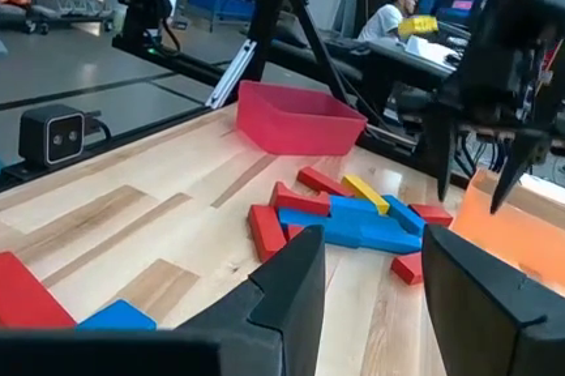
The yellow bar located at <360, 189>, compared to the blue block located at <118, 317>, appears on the right side in the image.
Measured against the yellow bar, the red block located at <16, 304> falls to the left in the image.
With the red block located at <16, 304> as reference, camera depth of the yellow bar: farther.
